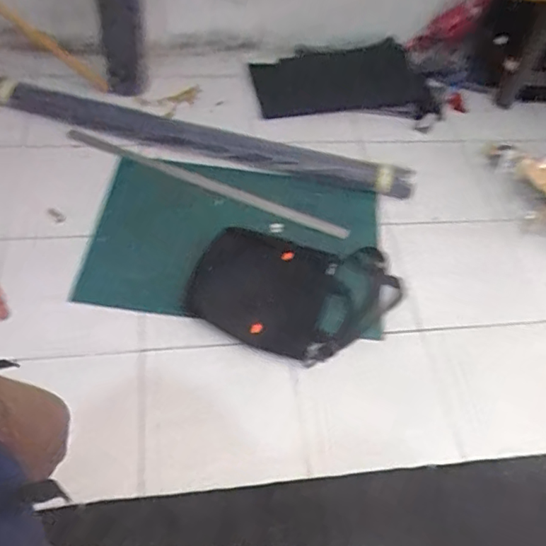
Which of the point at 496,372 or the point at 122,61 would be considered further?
the point at 122,61

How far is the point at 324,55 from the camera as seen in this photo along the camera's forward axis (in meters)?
2.17

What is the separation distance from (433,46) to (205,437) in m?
1.63

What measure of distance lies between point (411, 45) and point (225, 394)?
4.970 ft

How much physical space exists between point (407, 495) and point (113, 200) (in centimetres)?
121.5

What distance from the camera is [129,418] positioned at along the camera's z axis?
1351 mm

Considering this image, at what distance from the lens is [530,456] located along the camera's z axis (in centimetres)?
135.5

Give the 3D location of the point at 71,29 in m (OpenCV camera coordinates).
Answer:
(-0.662, -0.802, 1.759)

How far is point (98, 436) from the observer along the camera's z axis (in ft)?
4.27

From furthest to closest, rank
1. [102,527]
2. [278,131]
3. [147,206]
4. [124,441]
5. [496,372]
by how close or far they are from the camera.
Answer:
1. [278,131]
2. [147,206]
3. [496,372]
4. [124,441]
5. [102,527]

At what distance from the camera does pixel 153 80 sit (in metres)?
2.02

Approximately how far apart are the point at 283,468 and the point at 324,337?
0.39 meters

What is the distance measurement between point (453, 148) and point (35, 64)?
1.51 m

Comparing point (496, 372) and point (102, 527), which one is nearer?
point (102, 527)

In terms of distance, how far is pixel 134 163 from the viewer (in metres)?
1.77

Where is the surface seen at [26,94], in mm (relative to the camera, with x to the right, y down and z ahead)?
(-834, -605, 1809)

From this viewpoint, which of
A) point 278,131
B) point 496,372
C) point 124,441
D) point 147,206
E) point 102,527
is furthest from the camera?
point 278,131

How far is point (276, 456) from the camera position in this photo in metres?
1.31

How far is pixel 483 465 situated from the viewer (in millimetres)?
1312

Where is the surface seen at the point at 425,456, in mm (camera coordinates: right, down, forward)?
(381, 458, 1335)

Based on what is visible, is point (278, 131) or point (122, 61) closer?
point (122, 61)

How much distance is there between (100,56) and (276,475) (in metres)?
1.44

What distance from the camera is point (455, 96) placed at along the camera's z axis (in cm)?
214.5
